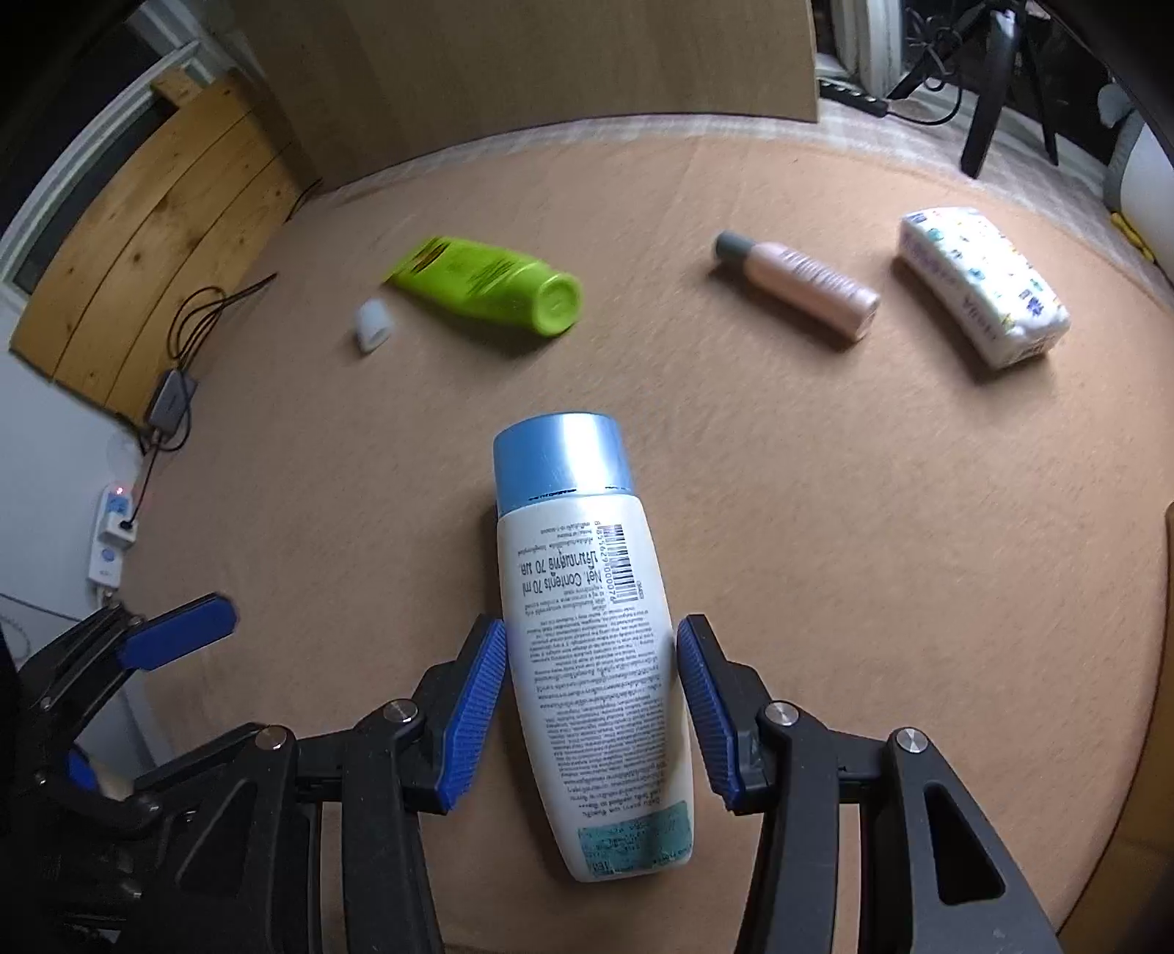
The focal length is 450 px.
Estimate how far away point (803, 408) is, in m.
0.143
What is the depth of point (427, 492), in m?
0.180
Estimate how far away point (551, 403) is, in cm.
17.5
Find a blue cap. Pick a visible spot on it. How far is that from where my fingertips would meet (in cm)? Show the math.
Where the fingertips would meet: at (592, 634), depth: about 12.9 cm
Blue cap: at (563, 459), depth: about 12.7 cm
Forward = object depth - fingertip depth = 12.7 - 12.9 = -0.2 cm
Right of the fingertips: about -0.8 cm
Down from the fingertips: about -5.1 cm
Total distance = sqrt(forward^2 + right^2 + down^2) = sqrt((-0.2)^2 + (-0.8)^2 + (-5.1)^2) = 5.2 cm
